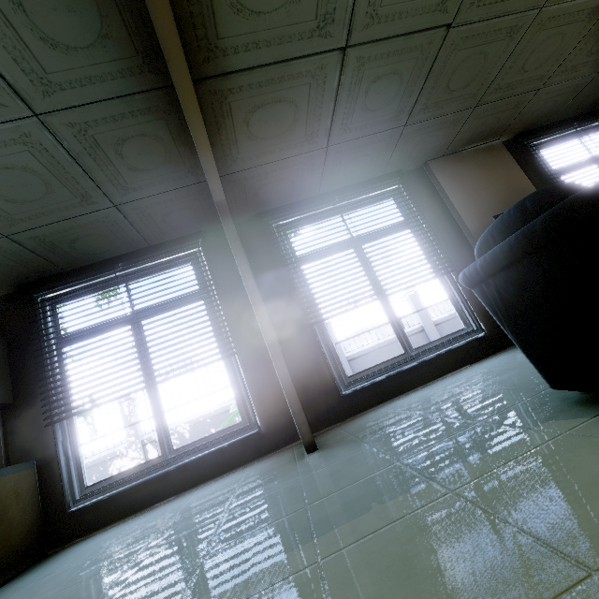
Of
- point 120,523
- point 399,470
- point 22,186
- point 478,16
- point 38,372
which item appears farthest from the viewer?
point 38,372

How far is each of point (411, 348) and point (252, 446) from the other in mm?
2165

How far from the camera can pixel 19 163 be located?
2.25 m

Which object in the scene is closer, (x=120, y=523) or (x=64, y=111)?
(x=64, y=111)

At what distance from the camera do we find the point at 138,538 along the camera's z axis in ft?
6.81

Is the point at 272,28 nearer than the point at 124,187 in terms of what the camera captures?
Yes

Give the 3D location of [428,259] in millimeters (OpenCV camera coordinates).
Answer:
(1746, -540, 4062)

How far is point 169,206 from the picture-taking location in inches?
129

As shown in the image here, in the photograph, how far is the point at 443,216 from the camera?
4242 millimetres

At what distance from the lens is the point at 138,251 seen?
12.2 ft

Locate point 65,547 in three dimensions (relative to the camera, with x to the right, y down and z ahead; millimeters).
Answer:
(-2162, 2301, 2773)

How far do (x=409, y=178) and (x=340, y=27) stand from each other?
2553 millimetres

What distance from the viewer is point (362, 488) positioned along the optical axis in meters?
1.38

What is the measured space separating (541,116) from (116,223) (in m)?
6.05

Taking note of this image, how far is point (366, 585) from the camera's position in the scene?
0.77 metres

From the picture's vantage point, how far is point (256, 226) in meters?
4.03

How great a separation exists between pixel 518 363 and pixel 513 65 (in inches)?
127

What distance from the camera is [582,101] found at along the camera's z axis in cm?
455

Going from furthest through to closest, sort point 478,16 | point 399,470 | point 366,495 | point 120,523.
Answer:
point 120,523
point 478,16
point 399,470
point 366,495

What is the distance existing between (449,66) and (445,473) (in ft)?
11.8

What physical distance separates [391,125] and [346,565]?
3.88m

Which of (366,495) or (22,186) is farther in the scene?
(22,186)

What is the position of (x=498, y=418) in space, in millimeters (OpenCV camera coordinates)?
(1017, 610, 1532)
